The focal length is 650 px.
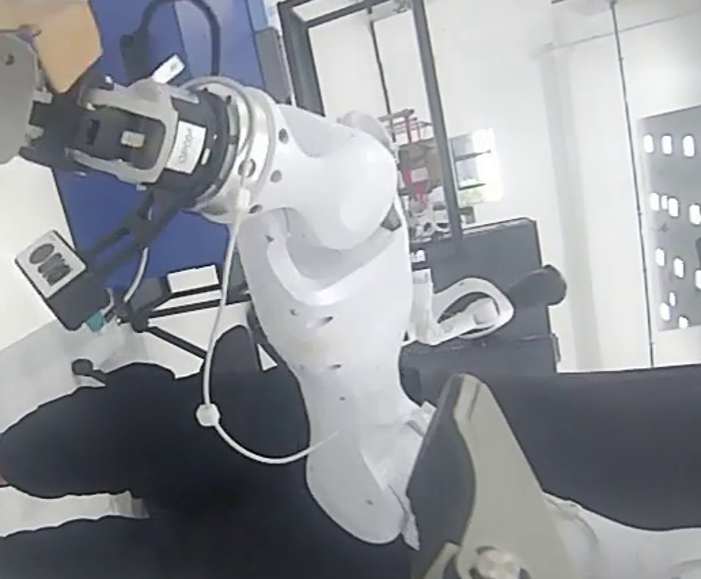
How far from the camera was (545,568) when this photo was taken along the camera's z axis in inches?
3.93

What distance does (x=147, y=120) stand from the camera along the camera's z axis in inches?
12.73

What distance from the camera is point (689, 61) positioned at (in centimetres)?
730.0

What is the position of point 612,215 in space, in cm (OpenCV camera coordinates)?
(238.1, -67.2, 722.0)

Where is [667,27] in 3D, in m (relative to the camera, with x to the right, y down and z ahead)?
(2.872, -2.420, 7.327)

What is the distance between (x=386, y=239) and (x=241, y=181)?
0.137 m

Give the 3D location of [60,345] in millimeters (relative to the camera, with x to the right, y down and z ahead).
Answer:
(-831, 157, 1788)

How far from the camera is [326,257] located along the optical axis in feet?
1.511

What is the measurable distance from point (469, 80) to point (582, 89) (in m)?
1.027

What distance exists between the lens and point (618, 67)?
24.059 ft

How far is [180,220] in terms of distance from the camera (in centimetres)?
75.3

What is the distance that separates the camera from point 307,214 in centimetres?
42.0

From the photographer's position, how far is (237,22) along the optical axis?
1.057 m

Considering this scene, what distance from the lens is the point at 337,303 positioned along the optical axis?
468 mm
